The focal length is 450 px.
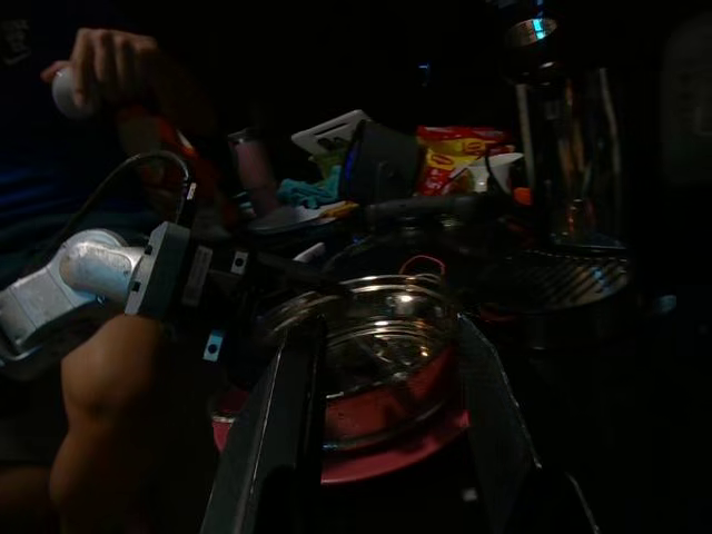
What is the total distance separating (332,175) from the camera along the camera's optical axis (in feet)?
3.529

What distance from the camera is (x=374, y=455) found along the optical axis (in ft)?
0.808

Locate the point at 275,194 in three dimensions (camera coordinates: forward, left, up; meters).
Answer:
(1.107, 0.194, 0.162)

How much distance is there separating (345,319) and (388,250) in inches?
9.99

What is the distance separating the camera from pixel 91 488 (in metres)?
0.536

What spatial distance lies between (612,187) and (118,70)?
1.692 feet

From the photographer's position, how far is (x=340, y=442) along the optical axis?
250mm

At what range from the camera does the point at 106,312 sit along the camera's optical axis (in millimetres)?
310

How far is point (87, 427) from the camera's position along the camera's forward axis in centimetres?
49.2

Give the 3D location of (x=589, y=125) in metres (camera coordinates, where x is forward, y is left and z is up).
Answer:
(0.330, -0.173, 0.100)

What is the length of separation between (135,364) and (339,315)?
297 mm

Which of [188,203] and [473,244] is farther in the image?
[473,244]

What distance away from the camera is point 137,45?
0.512 m

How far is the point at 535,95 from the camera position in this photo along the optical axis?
0.362 m

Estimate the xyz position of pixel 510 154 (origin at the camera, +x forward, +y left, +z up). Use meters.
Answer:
(0.681, -0.236, 0.161)

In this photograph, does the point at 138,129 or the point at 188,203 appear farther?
the point at 138,129

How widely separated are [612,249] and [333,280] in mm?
224

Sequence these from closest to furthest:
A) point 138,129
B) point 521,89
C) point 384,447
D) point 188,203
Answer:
1. point 384,447
2. point 188,203
3. point 521,89
4. point 138,129

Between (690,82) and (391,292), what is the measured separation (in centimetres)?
25.7

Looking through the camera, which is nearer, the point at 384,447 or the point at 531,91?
the point at 384,447

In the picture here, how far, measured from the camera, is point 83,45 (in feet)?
1.629

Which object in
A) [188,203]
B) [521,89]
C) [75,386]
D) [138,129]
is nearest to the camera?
[188,203]

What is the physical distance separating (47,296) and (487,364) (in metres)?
0.312
